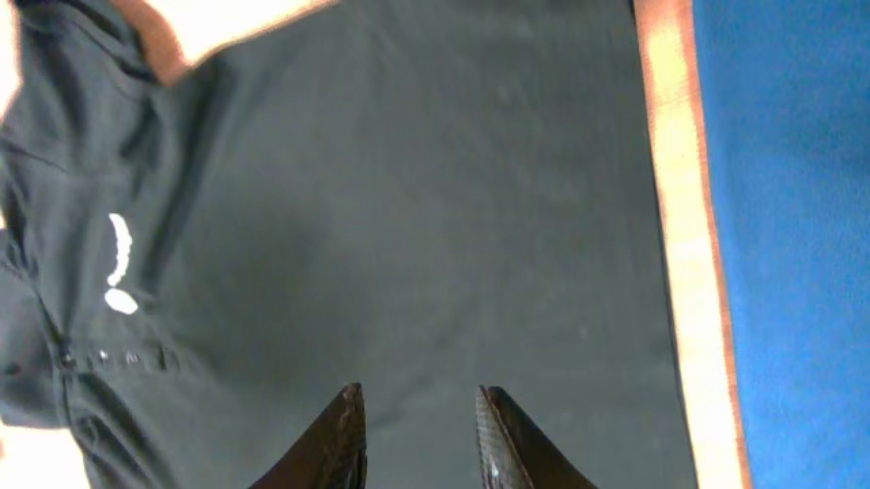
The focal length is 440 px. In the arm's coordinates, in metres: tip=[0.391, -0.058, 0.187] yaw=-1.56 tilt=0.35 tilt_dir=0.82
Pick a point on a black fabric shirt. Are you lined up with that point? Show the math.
Black fabric shirt: pixel (355, 211)
Where the gripper would land: (511, 241)
Offset right in the image ≈ -0.110 m
Offset up in the image ≈ 0.015 m
Image right, in the arm's axes = (cos(yaw), sin(yaw)) = (cos(-1.56), sin(-1.56)) = (0.011, -1.000)
Image up, in the arm's axes = (-sin(yaw), cos(yaw)) = (1.000, 0.011)
Move = offset right * image right + offset up * image up = -0.110 * (0.011, -1.000) + 0.015 * (1.000, 0.011) = (0.014, 0.110) m
Goal = tip + move = (0.391, -0.058) + (0.014, 0.110) = (0.405, 0.052) m
Distance to move = sqrt(0.014^2 + 0.110^2) = 0.111 m
Lined up (within 0.02 m)? 0.111 >= 0.02, so no
